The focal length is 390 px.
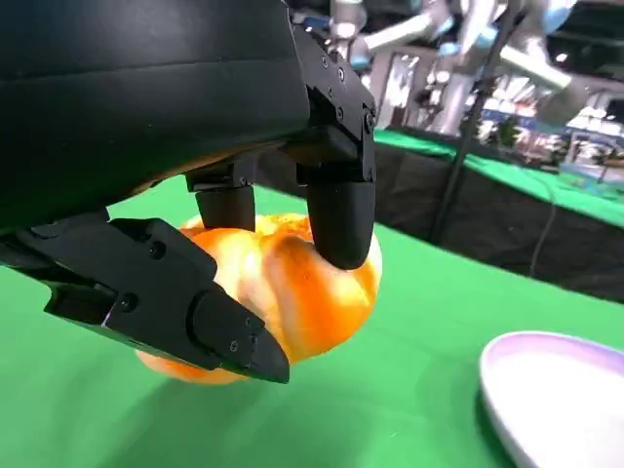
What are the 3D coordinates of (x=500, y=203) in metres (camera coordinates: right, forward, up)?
(0.442, 0.923, 0.078)

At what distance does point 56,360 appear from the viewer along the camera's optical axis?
0.203m

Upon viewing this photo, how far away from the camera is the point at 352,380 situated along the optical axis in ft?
0.781

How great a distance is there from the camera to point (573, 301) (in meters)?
0.457

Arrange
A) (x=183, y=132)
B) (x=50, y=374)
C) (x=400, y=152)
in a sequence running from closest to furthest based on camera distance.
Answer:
(x=183, y=132)
(x=50, y=374)
(x=400, y=152)

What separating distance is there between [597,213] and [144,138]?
40.58 inches

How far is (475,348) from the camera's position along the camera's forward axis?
306mm

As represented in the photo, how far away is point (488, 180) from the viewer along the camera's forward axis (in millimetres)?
919

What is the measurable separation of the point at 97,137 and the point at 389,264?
41.4 cm

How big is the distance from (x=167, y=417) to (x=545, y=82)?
1.625 m

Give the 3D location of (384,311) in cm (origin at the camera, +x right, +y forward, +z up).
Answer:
(5.9, 33.6, -6.7)

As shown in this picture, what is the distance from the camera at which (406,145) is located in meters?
0.995

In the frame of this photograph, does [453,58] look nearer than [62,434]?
No

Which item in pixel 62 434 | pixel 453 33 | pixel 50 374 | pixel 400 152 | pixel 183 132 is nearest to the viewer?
pixel 183 132

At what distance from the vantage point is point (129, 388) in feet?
0.640

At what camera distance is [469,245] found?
0.976 m

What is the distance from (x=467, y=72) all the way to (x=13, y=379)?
5.395 feet

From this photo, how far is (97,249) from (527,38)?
1909 mm

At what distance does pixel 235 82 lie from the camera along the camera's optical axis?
7.3cm

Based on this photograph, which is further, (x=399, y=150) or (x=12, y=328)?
(x=399, y=150)

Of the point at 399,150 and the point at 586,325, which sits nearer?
the point at 586,325

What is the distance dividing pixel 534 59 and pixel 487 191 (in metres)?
0.776

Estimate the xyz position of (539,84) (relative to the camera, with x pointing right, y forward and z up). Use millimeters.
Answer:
(810, 1384, 553)
